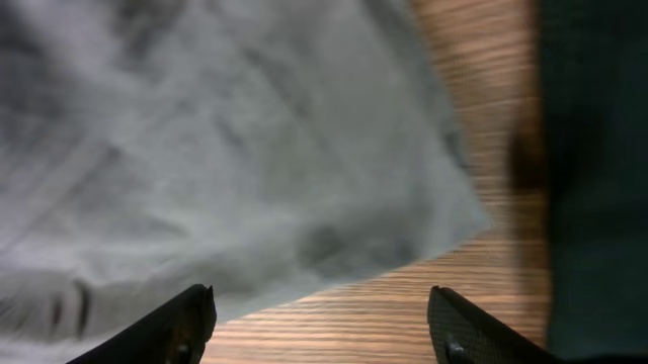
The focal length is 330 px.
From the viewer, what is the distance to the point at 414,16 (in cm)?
9.2

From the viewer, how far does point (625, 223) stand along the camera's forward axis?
0.09 metres

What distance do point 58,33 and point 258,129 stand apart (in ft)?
0.28

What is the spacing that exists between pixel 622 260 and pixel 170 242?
175mm

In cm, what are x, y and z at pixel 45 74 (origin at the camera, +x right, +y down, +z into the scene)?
(-11.4, -4.4, 13.4)

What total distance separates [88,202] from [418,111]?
160mm

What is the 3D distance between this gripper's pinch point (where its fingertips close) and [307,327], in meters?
0.08

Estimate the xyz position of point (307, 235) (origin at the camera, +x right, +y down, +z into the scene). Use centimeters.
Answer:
(-0.6, 2.3, 13.8)

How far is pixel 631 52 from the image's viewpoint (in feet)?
0.23

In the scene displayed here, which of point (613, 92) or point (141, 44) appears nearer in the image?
point (613, 92)

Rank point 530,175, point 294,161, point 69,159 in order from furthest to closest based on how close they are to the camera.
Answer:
1. point 69,159
2. point 294,161
3. point 530,175

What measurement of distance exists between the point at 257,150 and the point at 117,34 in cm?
6.5

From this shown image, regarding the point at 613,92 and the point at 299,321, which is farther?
the point at 299,321

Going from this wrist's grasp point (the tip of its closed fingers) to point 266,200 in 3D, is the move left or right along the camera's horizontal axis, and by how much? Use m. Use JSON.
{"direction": "left", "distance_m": 0.022}

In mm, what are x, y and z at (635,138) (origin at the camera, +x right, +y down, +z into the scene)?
(75, -10, 77)

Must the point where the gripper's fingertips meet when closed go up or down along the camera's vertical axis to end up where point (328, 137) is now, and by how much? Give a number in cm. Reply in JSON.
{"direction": "up", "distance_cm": 5.0}

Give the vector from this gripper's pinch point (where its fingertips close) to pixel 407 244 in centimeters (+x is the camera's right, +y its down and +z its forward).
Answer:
(3.4, -1.0, 3.2)

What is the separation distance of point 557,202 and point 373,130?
5.8 cm

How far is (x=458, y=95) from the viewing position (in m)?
0.10

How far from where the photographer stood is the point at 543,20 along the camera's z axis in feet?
0.27

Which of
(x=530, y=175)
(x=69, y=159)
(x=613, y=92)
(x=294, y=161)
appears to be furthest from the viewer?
(x=69, y=159)

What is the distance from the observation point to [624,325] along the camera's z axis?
104 millimetres

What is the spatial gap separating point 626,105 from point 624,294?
61mm

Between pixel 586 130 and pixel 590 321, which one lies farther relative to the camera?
pixel 590 321

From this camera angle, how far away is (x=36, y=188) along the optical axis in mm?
165

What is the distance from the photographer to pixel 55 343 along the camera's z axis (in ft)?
0.65

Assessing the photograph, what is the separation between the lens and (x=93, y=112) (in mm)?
137
